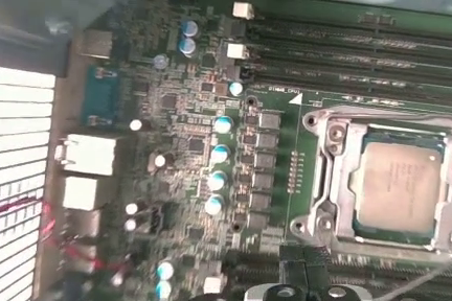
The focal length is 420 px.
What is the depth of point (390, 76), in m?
0.217
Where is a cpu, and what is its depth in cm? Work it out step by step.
Pixel: (399, 187)
Endpoints: (349, 182), (439, 194)
Apparent size = √((439 − 349)² + (194 − 182)²) = 91 px
Real size ≈ 4.6 cm
Distance = focal length × real size / apparent size = 420 × 4.6 / 91 = 21.2 cm
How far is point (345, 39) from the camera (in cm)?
21.8
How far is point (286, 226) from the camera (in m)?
0.220
